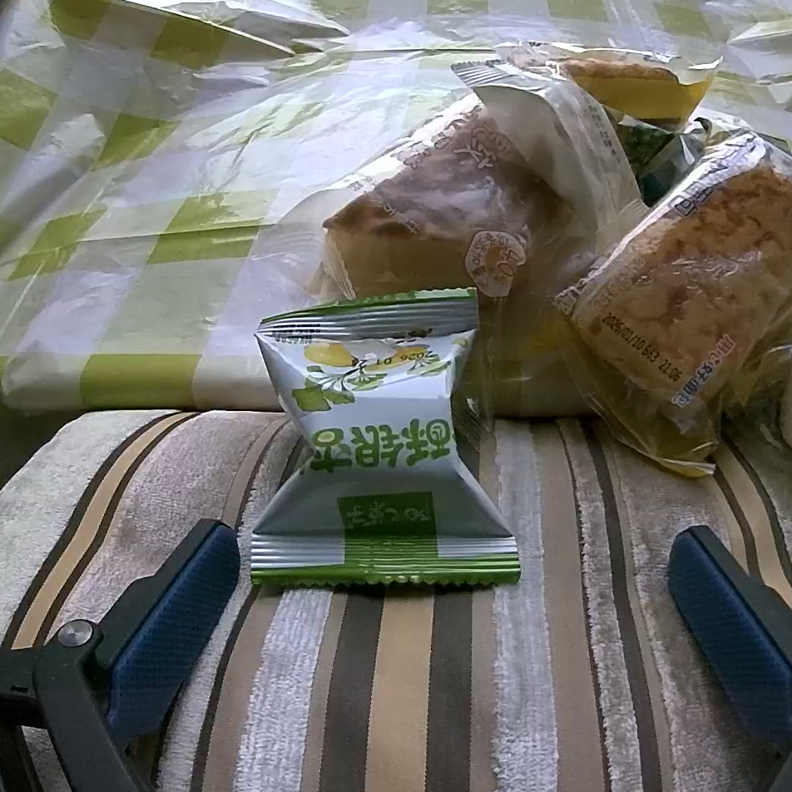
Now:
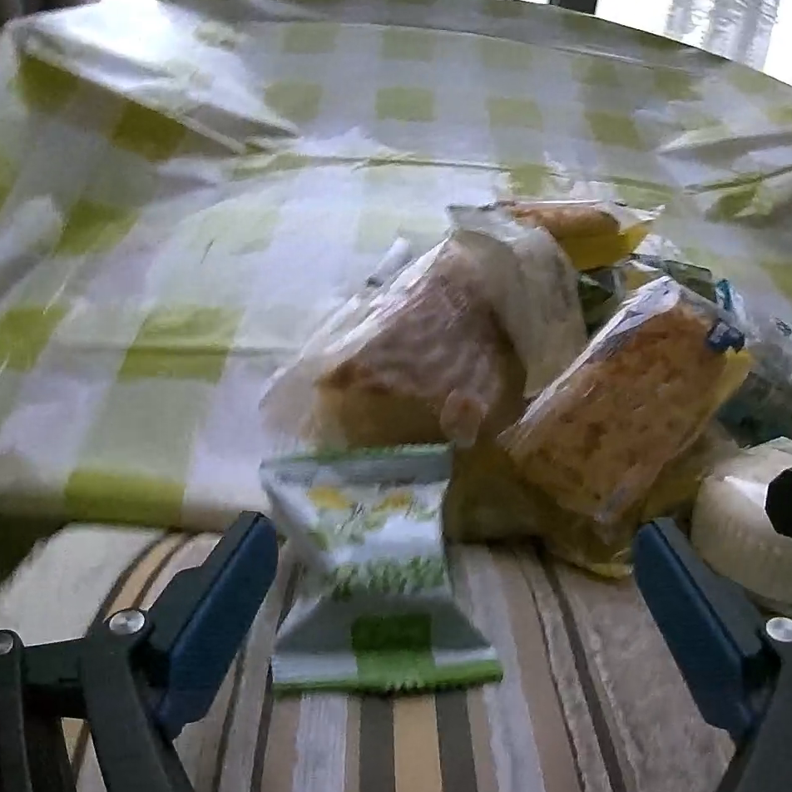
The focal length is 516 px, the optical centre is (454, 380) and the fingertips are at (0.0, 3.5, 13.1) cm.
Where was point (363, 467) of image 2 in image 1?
[371, 318]
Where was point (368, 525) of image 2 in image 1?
[366, 380]
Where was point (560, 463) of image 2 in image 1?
[632, 334]
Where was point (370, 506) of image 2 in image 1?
[374, 360]
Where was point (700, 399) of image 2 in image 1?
out of view
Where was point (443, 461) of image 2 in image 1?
[467, 309]
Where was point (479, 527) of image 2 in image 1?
[521, 401]
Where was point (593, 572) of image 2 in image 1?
[660, 465]
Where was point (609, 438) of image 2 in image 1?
[692, 307]
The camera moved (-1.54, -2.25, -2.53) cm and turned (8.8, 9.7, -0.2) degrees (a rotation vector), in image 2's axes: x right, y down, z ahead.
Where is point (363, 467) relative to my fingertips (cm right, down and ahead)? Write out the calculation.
Same point in image 1: (371, 318)
Lens distortion: small
Without the rotation = (371, 318) rotated by (-8.8, -9.7, 0.2) degrees = (279, 396)
Parallax in x = 279 - 363 = -84 px
Pixels from centre = 279 - 454 = -175 px
Depth = (focal length * move right - pixels from centre * move ahead) / parallax = (516 * (-1.54) - (-175) * (-2.53)) / (-84) = (-794.64 - 442.75) / (-84) = -1237.39 / (-84) = 14.7 cm
Right of the camera = (x - centre x) * depth / focal length = (363 - 454) * 14.7 / 516 = -2.6 cm
Down from the camera = (y - centre y) * depth / focal length = (467 - 380) * 14.7 / 516 = 2.5 cm
Offset = (right, down, depth) - fingertips = (-2.6, 2.5, 14.7) - (0.0, 3.5, 13.1) = (-2.6, -1.0, 1.6) cm
Between the fingers? no
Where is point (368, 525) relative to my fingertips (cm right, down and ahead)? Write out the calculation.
Same point in image 1: (366, 380)
Lens distortion: small
Without the rotation = (366, 380) rotated by (-8.8, -9.7, 0.2) degrees = (271, 461)
Parallax in x = 271 - 368 = -97 px
Pixels from centre = 271 - 454 = -183 px
Depth = (focal length * move right - pixels from centre * move ahead) / parallax = (516 * (-1.54) - (-183) * (-2.53)) / (-97) = (-794.64 - 462.99) / (-97) = -1257.63 / (-97) = 13.0 cm
Right of the camera ~ -2.3 cm
Down from the camera ~ 3.8 cm
Offset = (right, down, depth) - fingertips = (-2.3, 3.8, 13.0) - (0.0, 3.5, 13.1) = (-2.3, 0.3, -0.1) cm
Between the fingers? maybe
